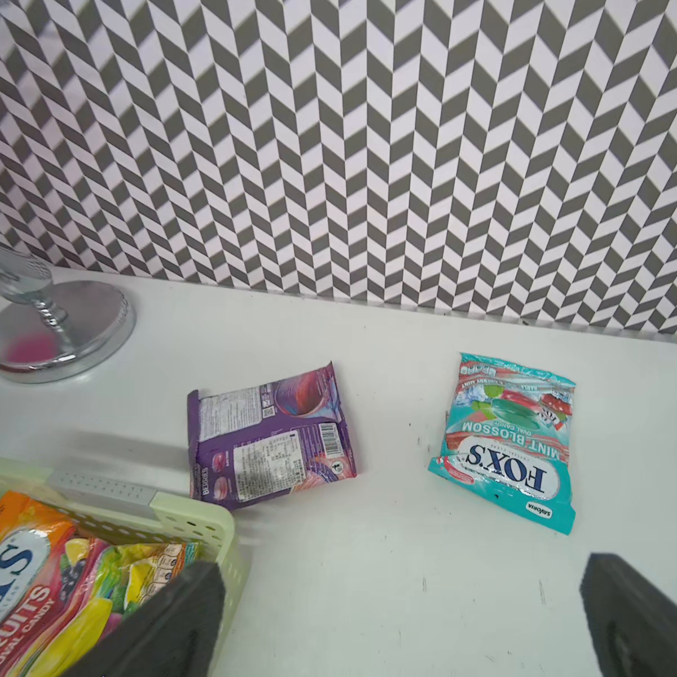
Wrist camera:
Input: Do you need to move left to be aligned with the purple bag at pixel (x=273, y=435)?
Options: Yes | No
Output: Yes
Input: How much approach distance remains between the fingertips and the purple bag at pixel (x=273, y=435)?
Options: 240 millimeters | 109 millimeters | 162 millimeters
Output: 240 millimeters
